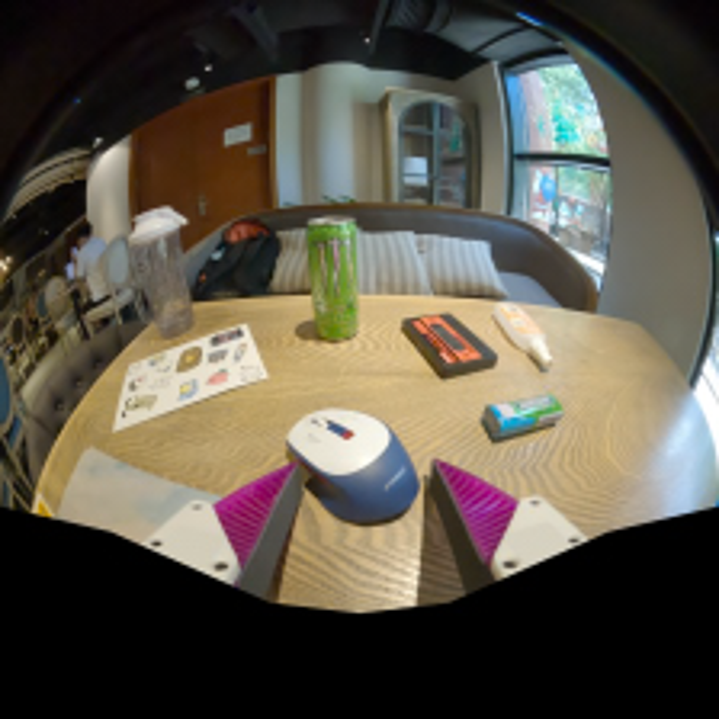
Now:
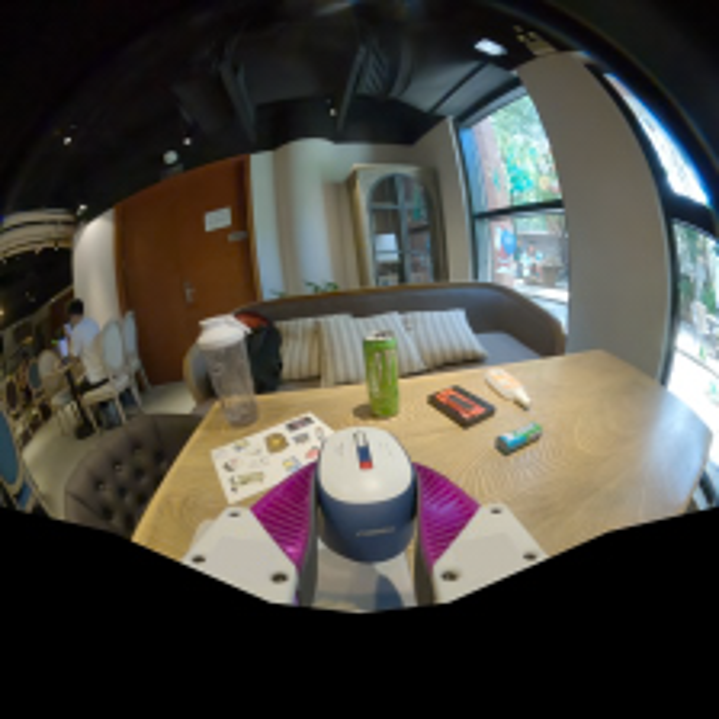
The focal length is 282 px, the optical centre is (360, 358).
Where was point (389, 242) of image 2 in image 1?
[419, 165]
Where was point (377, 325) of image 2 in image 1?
[386, 243]
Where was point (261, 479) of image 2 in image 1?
[151, 404]
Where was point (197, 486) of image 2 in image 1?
[101, 405]
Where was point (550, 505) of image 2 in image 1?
hidden
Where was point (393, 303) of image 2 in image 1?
[409, 222]
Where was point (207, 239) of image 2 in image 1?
[225, 153]
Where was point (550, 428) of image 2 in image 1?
[573, 410]
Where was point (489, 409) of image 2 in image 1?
[487, 357]
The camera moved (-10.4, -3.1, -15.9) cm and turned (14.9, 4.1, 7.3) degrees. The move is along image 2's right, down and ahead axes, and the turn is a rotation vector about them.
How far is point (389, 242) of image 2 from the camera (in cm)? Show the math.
Match in image 1: (419, 165)
Lens distortion: too large to triangulate
Depth ≈ 247.8 cm
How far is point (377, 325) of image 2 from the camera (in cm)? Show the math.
Match in image 1: (386, 243)
Lens distortion: too large to triangulate
Depth ≈ 139.6 cm
